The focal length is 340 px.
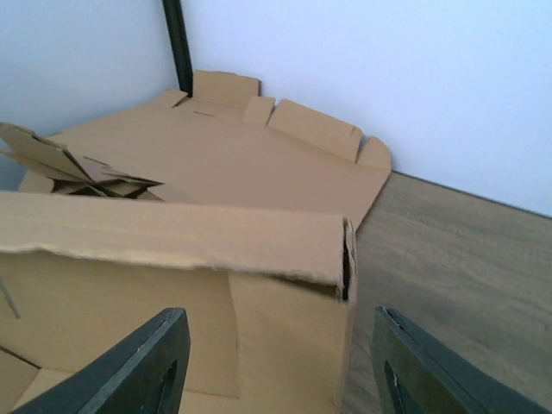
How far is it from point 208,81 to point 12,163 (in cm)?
40.4

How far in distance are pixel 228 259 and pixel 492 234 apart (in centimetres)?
40.7

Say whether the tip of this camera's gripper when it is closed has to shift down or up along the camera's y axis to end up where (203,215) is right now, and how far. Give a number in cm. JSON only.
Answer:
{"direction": "up", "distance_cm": 3.0}

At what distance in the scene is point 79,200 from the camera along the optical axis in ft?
0.656

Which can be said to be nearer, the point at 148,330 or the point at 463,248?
the point at 148,330

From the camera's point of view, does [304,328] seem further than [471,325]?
No

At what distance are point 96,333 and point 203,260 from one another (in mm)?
177

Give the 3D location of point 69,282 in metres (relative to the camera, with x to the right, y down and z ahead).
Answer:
(-0.142, 0.053, 0.232)

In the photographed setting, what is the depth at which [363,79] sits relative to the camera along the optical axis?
54.0cm

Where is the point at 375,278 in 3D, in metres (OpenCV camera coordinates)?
(0.113, 0.079, 0.374)

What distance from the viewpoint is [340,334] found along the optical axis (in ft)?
0.440

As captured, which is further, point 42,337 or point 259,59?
point 259,59

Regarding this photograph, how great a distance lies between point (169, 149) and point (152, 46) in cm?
32.4

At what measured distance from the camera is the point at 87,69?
2.107 feet

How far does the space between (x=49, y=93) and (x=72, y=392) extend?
27.83 inches

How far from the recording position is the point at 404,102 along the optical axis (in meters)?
0.515

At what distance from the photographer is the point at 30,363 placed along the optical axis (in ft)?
1.009

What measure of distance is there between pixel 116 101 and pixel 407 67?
572 mm

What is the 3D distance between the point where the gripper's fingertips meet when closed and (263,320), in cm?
6.3

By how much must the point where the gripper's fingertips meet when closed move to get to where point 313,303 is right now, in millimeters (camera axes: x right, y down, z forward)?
(14, 4, 39)

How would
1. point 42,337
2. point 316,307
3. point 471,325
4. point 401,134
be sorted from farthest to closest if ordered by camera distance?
point 401,134, point 471,325, point 42,337, point 316,307

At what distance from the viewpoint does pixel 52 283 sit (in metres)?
0.237

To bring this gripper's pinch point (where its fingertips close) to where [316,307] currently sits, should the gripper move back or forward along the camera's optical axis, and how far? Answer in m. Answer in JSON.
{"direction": "forward", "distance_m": 0.039}

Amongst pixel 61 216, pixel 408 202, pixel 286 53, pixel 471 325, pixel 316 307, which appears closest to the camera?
pixel 316 307

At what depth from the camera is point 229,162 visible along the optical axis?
519 mm

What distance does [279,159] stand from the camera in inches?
21.40

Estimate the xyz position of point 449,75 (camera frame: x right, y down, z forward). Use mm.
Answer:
(242, -181, 460)
